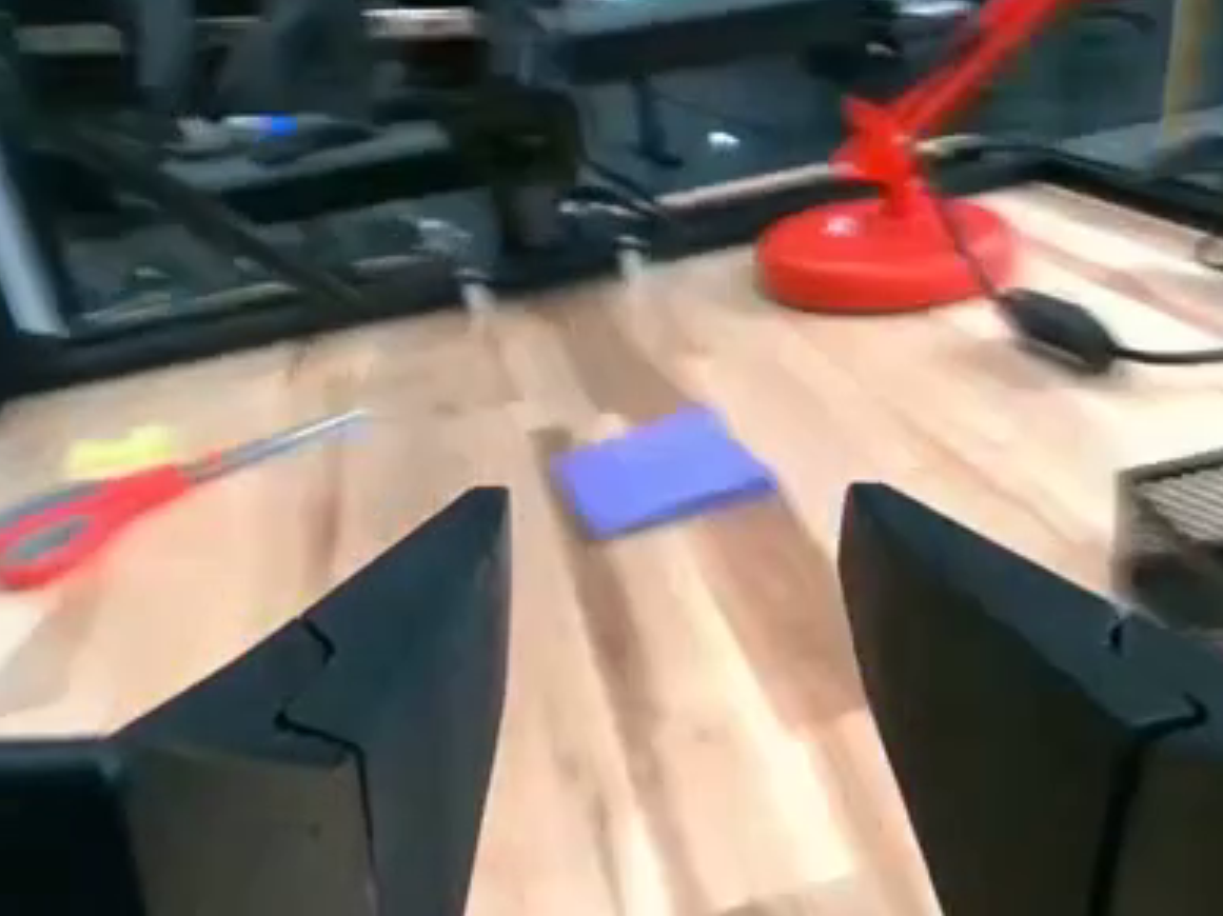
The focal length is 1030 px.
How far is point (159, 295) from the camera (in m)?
0.715
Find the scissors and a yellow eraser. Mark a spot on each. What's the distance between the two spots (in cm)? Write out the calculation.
Scissors: pixel (30, 541), depth ≈ 44.3 cm
Yellow eraser: pixel (102, 459), depth ≈ 53.7 cm
Offset across the image ≈ 2.9 cm
Depth offset = 53.7 − 44.3 = 9.4 cm
Distance = √(offset across the image² + depth offset²) = √(2.9² + 9.4²) = 9.8 cm
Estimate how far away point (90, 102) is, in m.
0.384
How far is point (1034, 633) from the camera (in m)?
0.071
